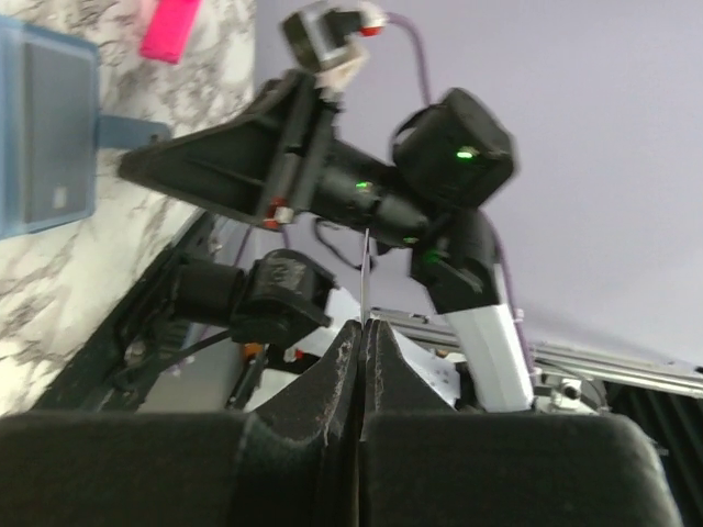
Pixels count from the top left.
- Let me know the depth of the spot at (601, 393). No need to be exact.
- 92 centimeters.
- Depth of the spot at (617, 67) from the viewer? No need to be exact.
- 57 centimeters.
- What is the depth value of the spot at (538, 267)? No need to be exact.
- 76 centimeters.
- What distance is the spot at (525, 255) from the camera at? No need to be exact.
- 75 centimeters.
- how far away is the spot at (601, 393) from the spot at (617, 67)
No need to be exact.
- 65 centimeters.
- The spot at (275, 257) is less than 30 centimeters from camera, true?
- No.
